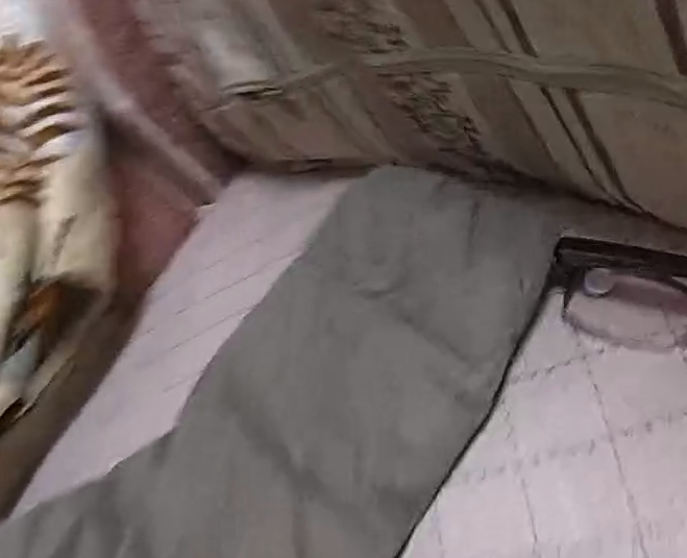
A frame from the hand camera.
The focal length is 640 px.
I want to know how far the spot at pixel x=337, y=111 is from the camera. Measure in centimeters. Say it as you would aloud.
thirty-five centimetres

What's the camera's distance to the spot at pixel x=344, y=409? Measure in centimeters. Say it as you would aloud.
twenty-four centimetres

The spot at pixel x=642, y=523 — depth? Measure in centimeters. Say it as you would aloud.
seventeen centimetres

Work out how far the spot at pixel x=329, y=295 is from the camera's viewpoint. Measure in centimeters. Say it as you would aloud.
twenty-eight centimetres

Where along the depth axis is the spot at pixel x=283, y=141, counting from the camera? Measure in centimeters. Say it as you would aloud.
forty-two centimetres

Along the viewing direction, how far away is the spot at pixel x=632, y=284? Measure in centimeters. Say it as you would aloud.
twenty-three centimetres

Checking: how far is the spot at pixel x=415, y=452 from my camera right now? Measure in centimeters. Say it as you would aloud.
twenty-two centimetres

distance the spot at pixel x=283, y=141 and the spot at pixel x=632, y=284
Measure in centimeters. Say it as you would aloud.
twenty-six centimetres

